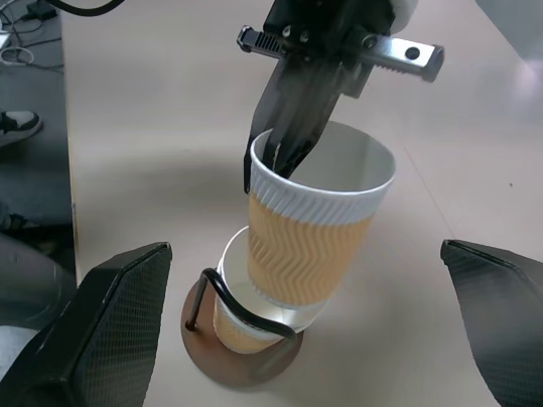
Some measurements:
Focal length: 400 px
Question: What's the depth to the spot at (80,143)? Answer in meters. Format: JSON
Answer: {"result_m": 0.395}

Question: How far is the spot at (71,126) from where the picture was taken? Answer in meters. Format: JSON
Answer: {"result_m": 0.406}

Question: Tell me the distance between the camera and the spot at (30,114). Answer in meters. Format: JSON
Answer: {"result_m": 1.137}

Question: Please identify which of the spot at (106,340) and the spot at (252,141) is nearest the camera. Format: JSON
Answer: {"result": "spot at (106,340)"}

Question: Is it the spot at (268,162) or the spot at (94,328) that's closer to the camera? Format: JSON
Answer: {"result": "spot at (94,328)"}

